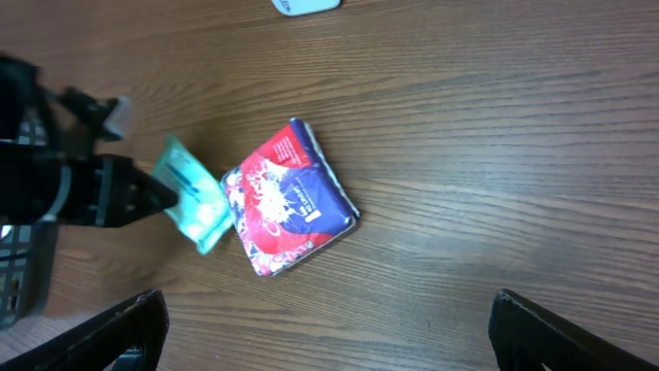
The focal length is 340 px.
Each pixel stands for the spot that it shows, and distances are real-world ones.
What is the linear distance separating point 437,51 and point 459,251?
0.22 m

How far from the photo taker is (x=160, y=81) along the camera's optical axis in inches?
21.02

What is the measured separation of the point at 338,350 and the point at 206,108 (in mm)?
369

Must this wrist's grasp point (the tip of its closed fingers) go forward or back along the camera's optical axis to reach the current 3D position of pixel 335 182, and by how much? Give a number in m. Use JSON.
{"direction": "forward", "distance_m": 0.265}

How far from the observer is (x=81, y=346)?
0.06m

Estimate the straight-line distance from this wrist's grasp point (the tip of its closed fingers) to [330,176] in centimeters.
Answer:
26.9

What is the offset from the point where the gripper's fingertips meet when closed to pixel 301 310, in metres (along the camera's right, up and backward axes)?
(-0.029, -0.113, -0.295)

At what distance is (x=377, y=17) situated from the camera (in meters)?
0.40

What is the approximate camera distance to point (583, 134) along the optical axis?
304 mm

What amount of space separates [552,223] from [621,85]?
0.453ft

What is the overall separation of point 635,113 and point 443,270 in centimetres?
21.9

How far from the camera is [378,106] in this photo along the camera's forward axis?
38.5 centimetres

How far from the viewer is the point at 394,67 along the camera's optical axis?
0.38m

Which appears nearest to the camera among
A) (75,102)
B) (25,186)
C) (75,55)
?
(25,186)

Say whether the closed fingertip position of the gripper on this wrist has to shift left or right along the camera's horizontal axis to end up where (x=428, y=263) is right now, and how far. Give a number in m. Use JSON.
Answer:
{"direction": "right", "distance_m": 0.105}

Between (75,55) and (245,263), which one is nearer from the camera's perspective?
(245,263)

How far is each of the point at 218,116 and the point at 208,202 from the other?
13.5 centimetres

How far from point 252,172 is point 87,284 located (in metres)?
0.39

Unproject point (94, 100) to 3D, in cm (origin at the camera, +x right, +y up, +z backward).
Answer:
(-23.0, 8.3, -32.8)

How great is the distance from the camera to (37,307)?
566 mm

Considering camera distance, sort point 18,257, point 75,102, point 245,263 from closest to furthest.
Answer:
point 75,102, point 245,263, point 18,257

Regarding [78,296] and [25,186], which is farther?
[78,296]

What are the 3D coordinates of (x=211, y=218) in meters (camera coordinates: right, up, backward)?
(-0.142, -0.043, -0.412)

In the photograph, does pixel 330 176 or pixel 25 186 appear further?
pixel 330 176

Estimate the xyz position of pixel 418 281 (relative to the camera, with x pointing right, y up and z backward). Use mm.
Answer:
(95, -101, -344)

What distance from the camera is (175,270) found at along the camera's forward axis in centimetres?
47.0

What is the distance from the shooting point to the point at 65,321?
0.55 m
